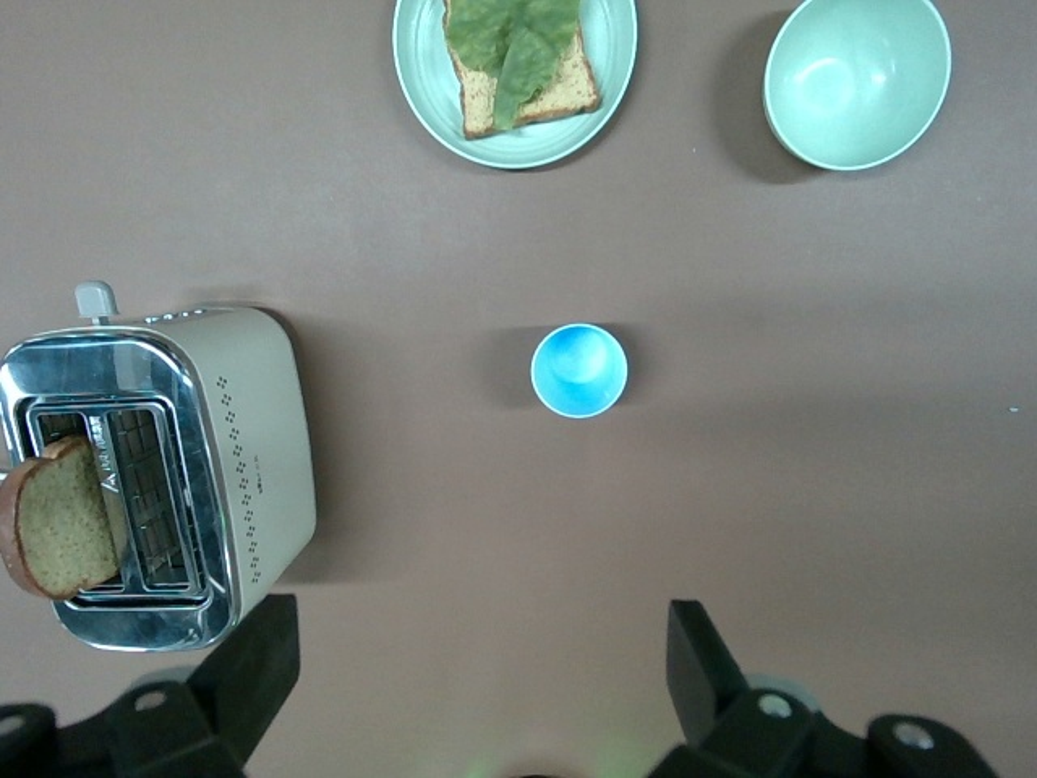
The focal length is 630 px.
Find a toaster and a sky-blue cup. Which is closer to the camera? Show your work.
Toaster: at (164, 470), depth: about 46.1 cm
Sky-blue cup: at (579, 370), depth: about 58.5 cm
Compare the depths: 46.1 < 58.5
Answer: toaster
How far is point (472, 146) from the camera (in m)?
0.54
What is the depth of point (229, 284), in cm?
59.0
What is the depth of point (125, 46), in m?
0.55
